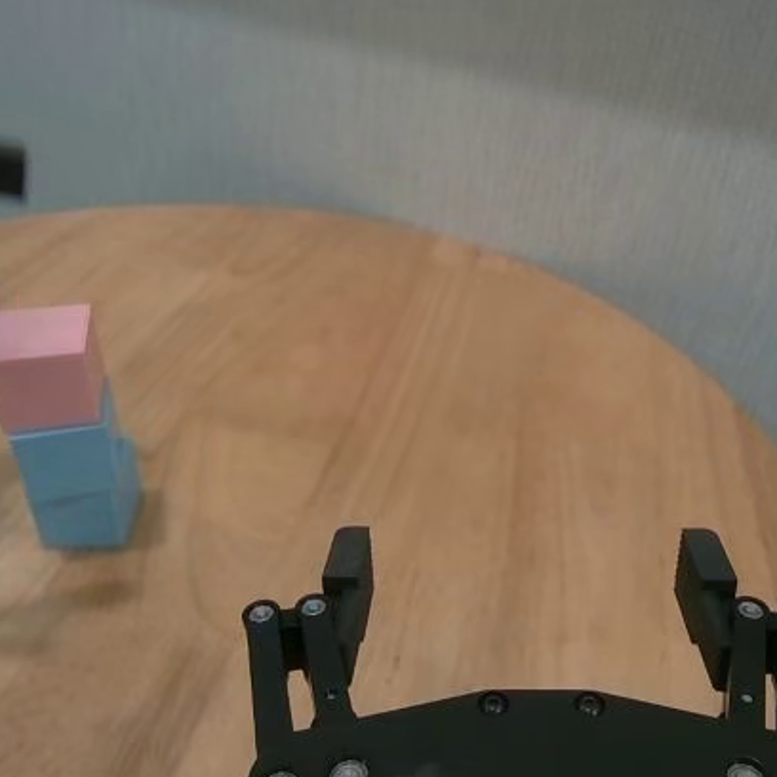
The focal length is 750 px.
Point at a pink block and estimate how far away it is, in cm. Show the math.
Location: (42, 364)
Opposite edges: (35, 308), (49, 428)
Apparent span = √((49 - 35)² + (428 - 308)²) = 121 px
True span ≈ 4.0 cm
Distance from the camera = focal length · true span / apparent span = 750 · 4.0 / 121 = 24.8 cm
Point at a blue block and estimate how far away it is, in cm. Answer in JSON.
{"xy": [92, 518], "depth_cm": 27.8}
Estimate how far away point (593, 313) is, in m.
0.475
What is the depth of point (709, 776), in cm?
9.7
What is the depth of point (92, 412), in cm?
25.2
